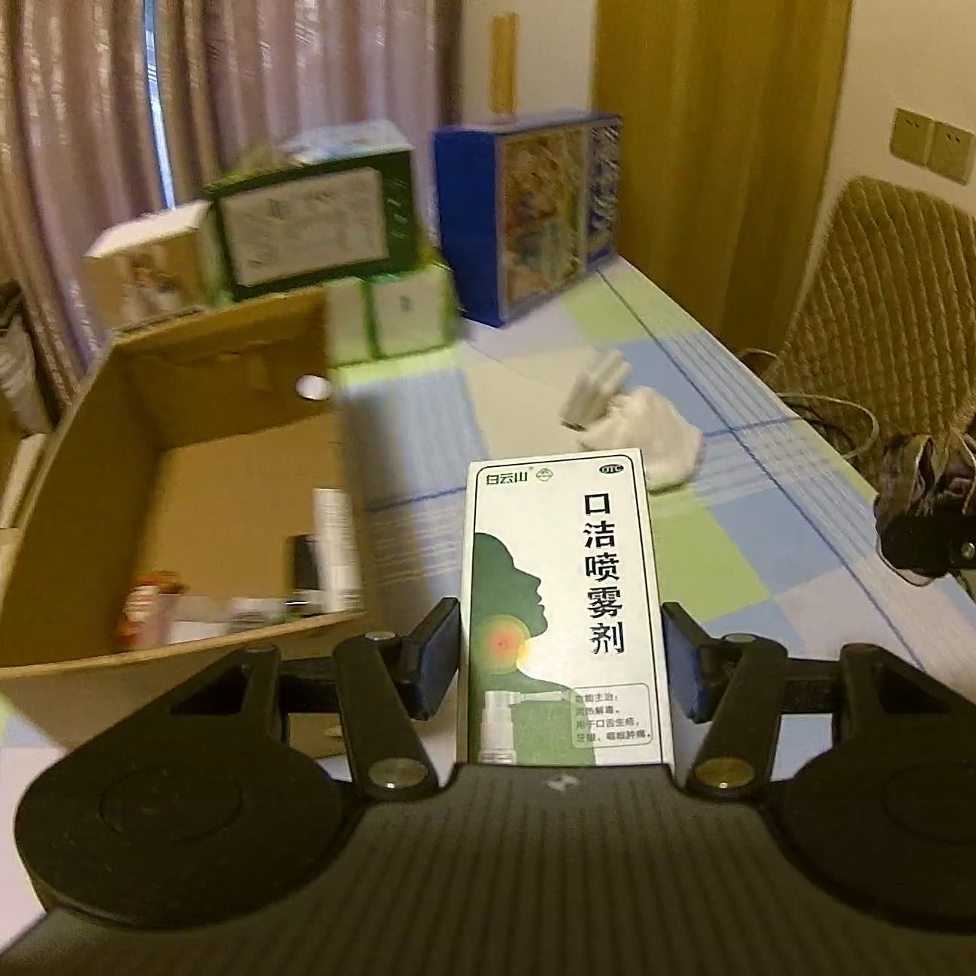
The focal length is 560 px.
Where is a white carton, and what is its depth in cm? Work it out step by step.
Location: (562, 655)
Opposite edges: (461, 610), (659, 606)
Size in pixels = √((659 - 461)² + (610 - 606)²) = 198 px
Physical size ≈ 5.3 cm
Distance = focal length × physical size / size in pixels = 560 × 5.3 / 198 = 15.0 cm
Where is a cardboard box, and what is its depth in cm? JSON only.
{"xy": [187, 459], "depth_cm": 44.1}
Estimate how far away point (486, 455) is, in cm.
47.0
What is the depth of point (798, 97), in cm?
75.7
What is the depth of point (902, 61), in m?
0.619
